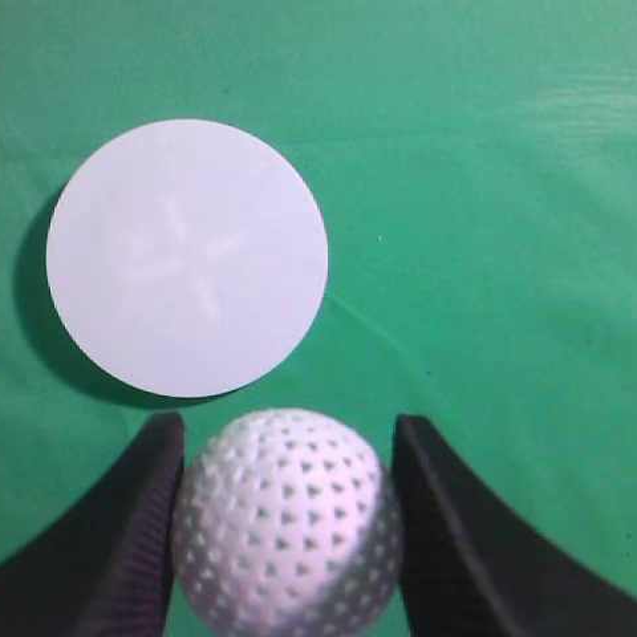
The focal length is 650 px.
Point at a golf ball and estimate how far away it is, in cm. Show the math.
Pixel: (289, 520)
Edge pixels: (175, 522), (398, 522)
Size in pixels = 398 - 175 = 223 px
Real size: about 3.5 cm
Distance = focal length * real size / size in pixels = 650 * 3.5 / 223 = 10.2 cm
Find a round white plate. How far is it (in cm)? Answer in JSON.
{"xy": [187, 259], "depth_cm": 28.1}
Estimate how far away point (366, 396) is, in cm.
28.3
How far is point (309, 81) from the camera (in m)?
0.292
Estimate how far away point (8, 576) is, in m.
0.070
